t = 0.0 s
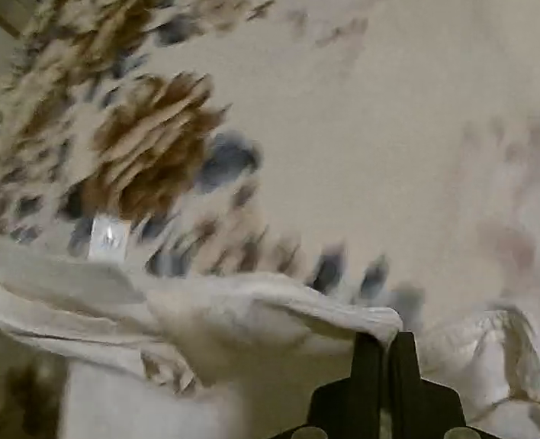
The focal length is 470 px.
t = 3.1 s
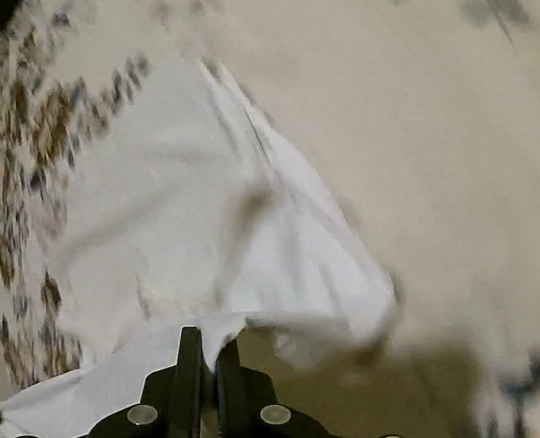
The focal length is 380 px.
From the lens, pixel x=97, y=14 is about 0.537 meters away.
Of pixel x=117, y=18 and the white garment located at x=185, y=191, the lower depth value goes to the white garment located at x=185, y=191.
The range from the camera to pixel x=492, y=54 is 0.212 meters.
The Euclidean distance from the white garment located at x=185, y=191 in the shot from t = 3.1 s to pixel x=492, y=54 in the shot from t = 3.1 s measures 0.300 meters.
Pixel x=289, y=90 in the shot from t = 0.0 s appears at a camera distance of 0.393 meters.
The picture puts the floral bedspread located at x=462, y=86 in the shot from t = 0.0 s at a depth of 0.312 meters.
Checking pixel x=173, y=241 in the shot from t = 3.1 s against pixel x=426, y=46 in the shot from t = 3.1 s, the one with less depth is pixel x=426, y=46 in the shot from t = 3.1 s.
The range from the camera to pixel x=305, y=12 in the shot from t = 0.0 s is 0.426 meters.
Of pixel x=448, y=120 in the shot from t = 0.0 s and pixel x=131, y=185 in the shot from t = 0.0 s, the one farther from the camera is pixel x=131, y=185 in the shot from t = 0.0 s.
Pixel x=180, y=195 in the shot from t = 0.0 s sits 0.408 meters from the camera.
